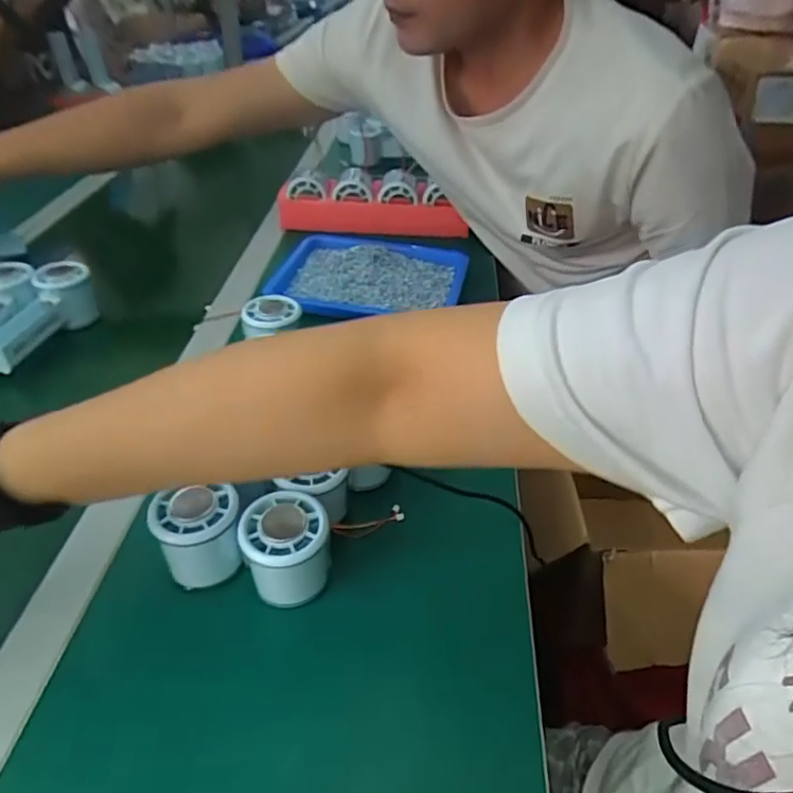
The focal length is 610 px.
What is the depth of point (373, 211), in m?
0.894
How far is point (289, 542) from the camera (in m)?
0.388
